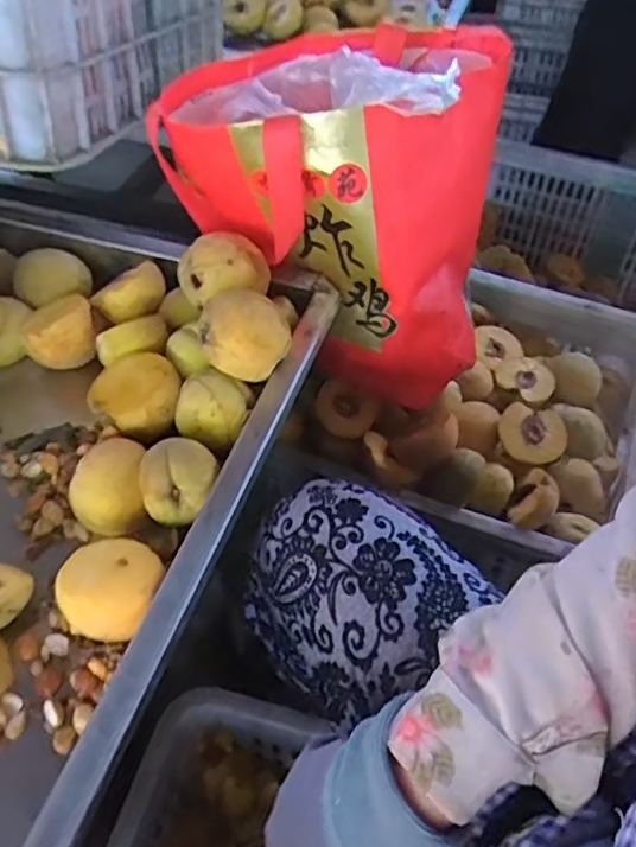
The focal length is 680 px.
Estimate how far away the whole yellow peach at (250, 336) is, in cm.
53.4
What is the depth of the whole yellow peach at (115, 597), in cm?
43.9
